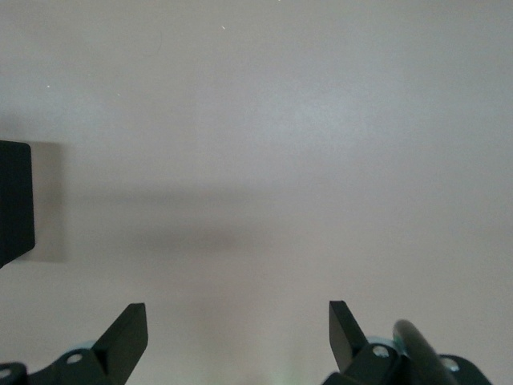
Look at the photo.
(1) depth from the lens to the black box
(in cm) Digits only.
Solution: 58.4
